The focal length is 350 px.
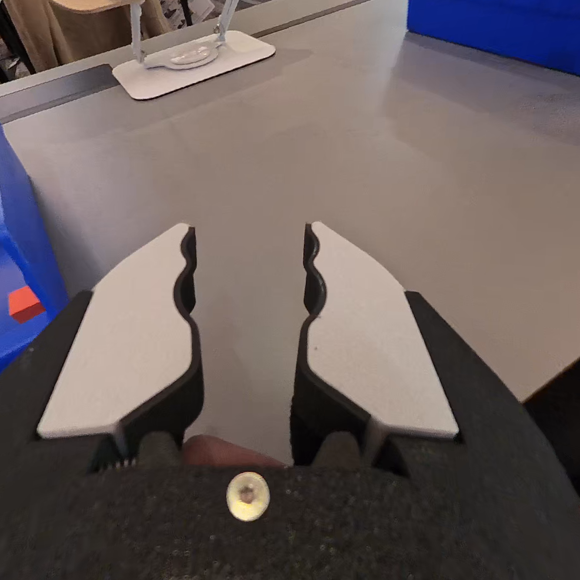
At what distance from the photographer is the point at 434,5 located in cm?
43.3

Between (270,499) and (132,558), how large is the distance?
1.9cm

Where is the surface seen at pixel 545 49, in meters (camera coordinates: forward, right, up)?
(0.376, 0.268, 0.260)

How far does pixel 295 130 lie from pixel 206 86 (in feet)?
0.58

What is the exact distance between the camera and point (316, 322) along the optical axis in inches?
3.35

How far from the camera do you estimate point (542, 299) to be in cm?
22.2

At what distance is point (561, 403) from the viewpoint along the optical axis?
1.066 ft

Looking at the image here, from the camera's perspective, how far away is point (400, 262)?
243 millimetres

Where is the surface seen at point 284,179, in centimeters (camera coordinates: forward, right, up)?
(30.3, -0.7, 10.1)

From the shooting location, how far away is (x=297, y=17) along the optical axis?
57.4cm

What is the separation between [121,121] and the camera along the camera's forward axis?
1.288 feet

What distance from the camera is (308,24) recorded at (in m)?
0.55

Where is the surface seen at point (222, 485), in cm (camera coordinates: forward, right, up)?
(5.3, -1.0, -2.7)

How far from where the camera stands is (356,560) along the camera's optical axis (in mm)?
48

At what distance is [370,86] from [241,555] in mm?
452
